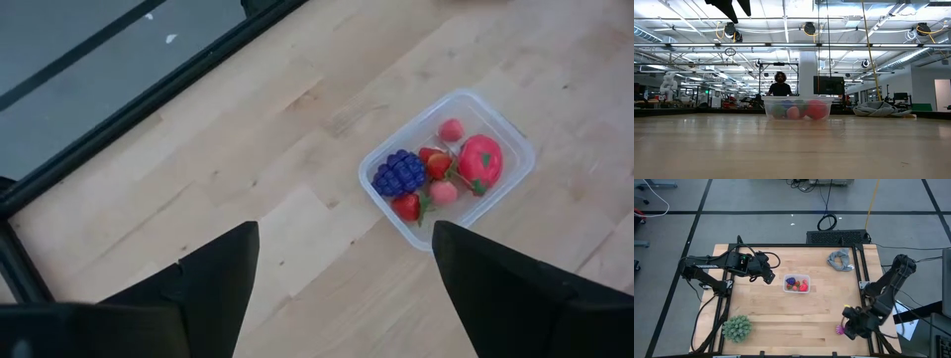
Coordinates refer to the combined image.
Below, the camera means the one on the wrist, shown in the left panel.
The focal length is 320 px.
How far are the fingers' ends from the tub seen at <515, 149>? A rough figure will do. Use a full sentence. The straight-line distance between the gripper tips and the tub seen at <515, 149> is 14 in.
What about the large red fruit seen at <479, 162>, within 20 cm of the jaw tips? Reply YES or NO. NO
